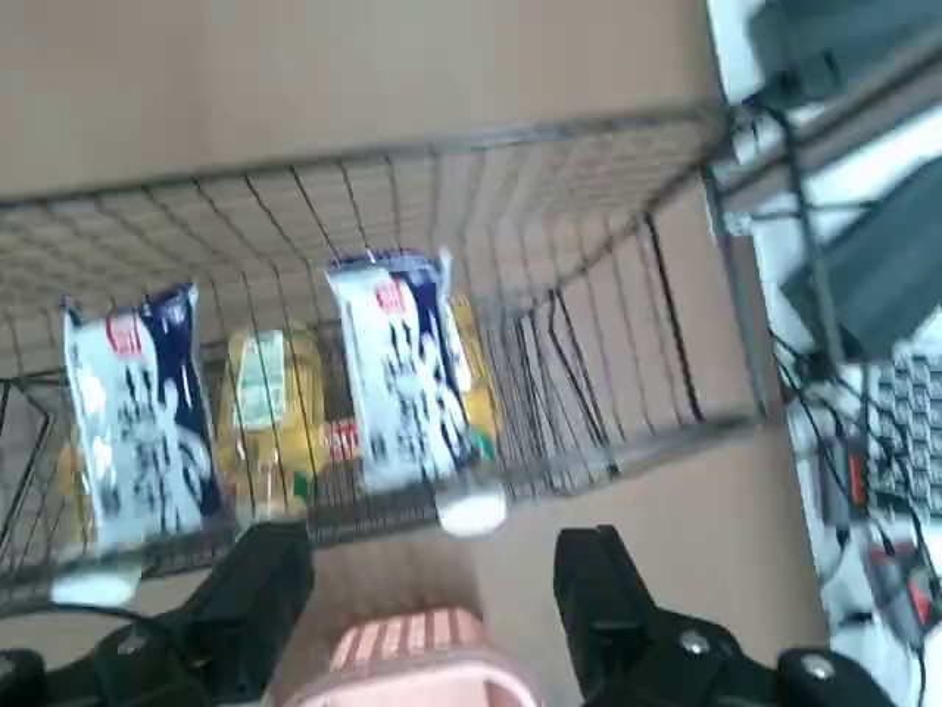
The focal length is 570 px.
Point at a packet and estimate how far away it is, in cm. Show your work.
Position in the image: (139, 401)
Edge pixels: (129, 309), (155, 534)
Size in pixels = sqrt((155 - 129)^2 + (534 - 309)^2) = 226 px
Actual size ≈ 8.1 cm
Distance = focal length * actual size / size in pixels = 570 * 8.1 / 226 = 20.4 cm
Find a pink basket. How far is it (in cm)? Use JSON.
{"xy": [430, 659], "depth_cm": 40.4}
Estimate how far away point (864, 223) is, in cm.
63.1
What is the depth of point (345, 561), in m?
0.564
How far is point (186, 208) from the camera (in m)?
0.564
